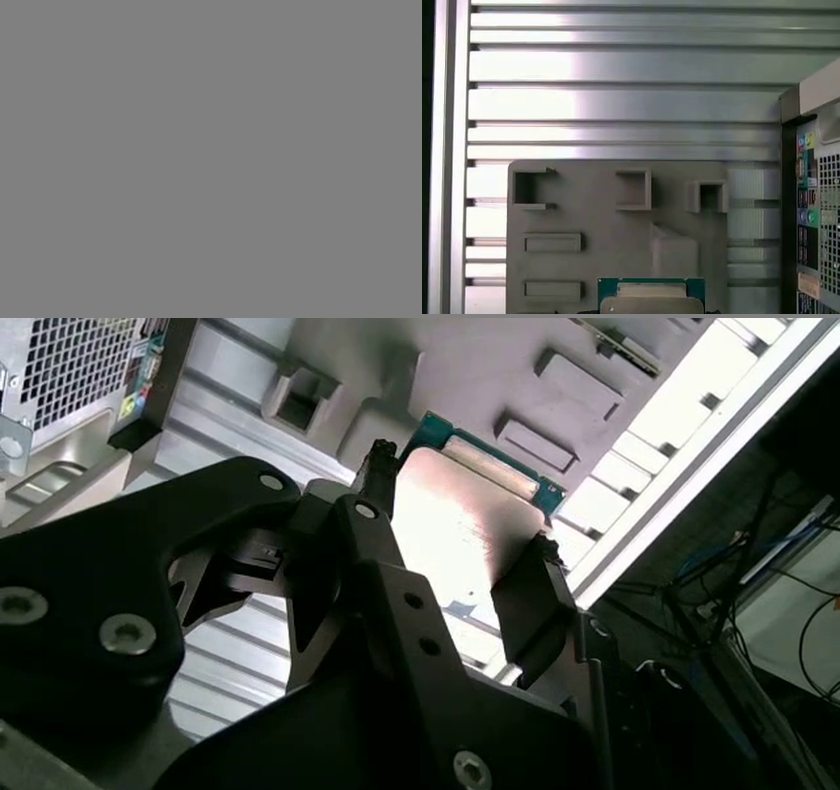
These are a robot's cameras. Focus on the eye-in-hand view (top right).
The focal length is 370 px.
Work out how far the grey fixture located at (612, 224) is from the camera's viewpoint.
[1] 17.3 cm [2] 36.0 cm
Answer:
2
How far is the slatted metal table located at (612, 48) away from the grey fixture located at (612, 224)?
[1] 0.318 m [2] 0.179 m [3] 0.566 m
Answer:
2
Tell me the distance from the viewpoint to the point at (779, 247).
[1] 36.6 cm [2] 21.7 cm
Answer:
1
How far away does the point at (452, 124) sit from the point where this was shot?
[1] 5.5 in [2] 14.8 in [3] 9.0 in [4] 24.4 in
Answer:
2
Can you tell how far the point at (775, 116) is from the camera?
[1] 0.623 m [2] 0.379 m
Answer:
2
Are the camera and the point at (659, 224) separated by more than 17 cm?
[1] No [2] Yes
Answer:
2
